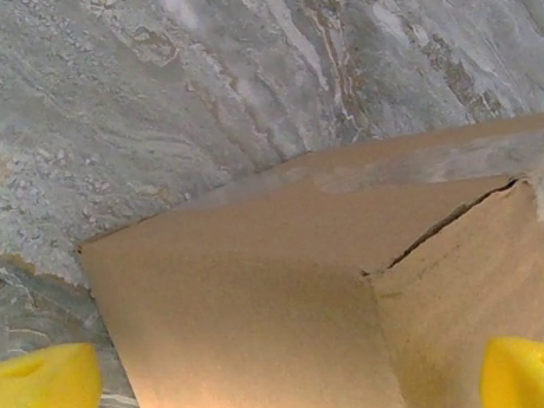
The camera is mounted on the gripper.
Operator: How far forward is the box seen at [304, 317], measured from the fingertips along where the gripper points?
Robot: Approx. 13mm.
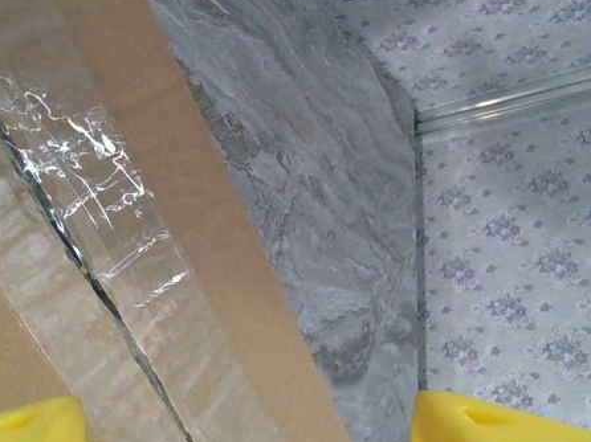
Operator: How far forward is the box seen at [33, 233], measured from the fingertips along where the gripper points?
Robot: Approx. 36mm.
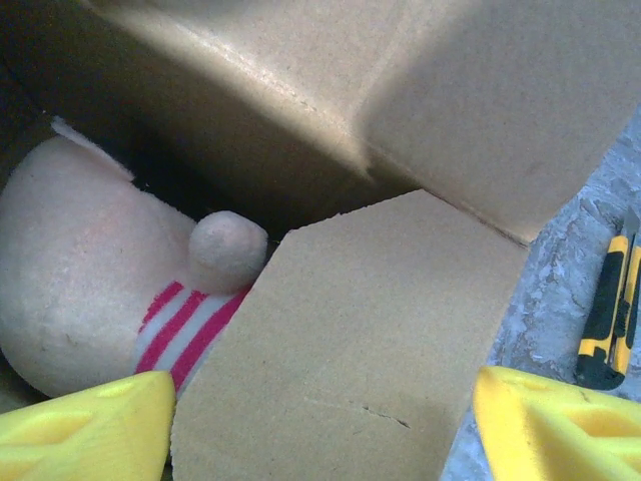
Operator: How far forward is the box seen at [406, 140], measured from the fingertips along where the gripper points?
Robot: Approx. 40mm.
